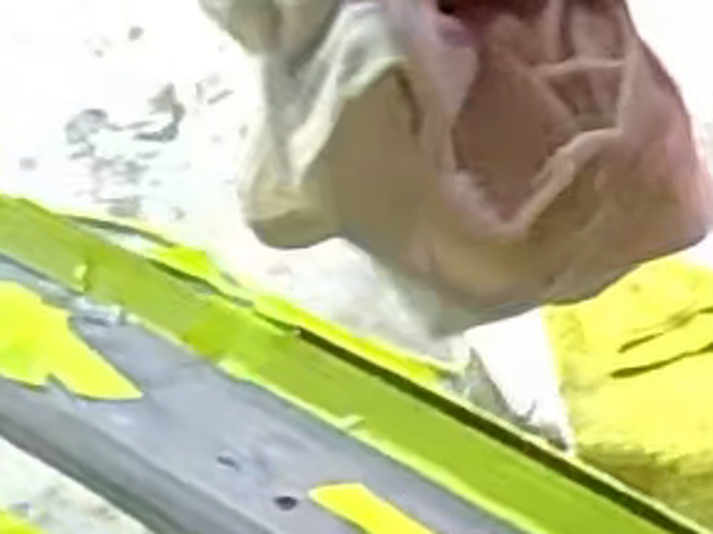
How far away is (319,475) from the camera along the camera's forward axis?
42.5 cm

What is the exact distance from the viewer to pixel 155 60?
73.19 inches

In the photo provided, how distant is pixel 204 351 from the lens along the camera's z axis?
480mm

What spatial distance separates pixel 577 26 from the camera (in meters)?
0.299

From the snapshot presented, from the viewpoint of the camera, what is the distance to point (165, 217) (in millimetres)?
1657

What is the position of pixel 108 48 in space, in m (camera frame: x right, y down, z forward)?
(-0.297, -0.266, 1.890)

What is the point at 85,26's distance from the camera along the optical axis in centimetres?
191.5

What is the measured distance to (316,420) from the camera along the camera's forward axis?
0.457m

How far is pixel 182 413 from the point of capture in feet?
1.442

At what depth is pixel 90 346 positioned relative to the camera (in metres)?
0.470
